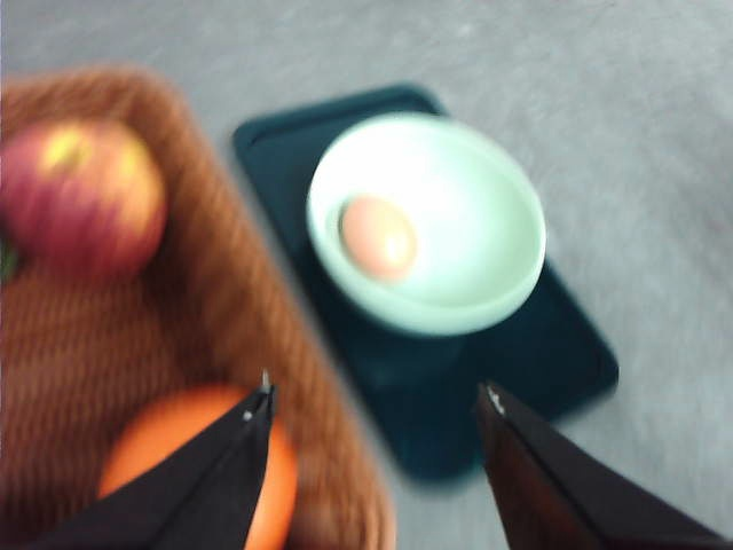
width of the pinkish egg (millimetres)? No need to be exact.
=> It measures about 56 mm.
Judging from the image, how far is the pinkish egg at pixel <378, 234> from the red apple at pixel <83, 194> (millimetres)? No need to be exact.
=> About 161 mm apart.
